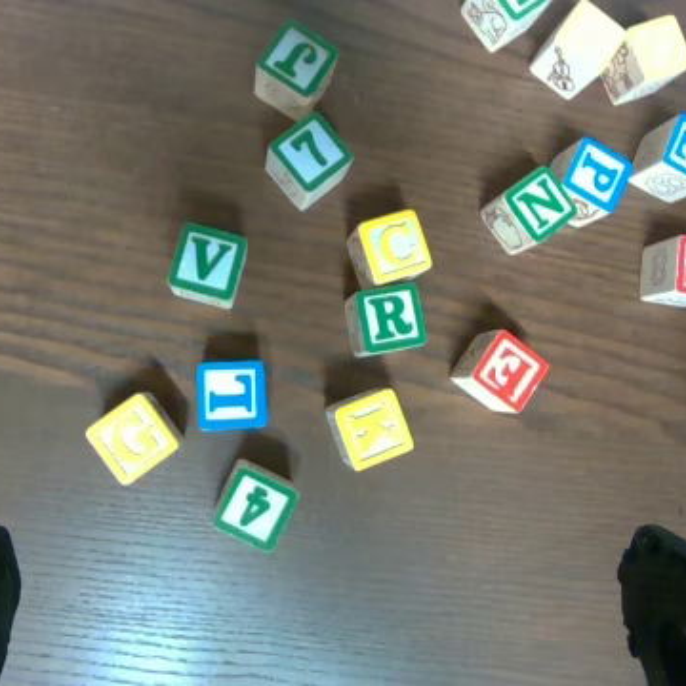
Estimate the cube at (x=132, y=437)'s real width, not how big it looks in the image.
~33 mm
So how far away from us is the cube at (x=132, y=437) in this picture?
~271 mm
